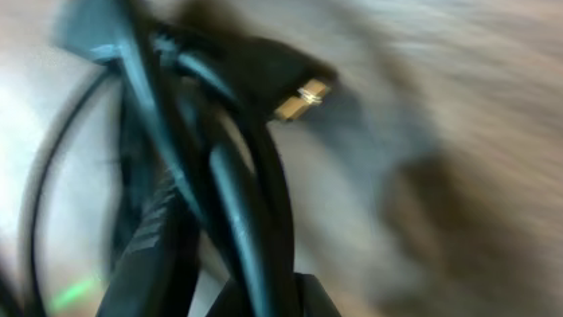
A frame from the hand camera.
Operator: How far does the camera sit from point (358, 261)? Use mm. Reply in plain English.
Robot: Maybe 114 mm.
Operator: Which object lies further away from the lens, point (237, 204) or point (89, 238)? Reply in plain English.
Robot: point (89, 238)
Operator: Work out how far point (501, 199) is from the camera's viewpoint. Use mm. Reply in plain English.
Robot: I'd estimate 85 mm.
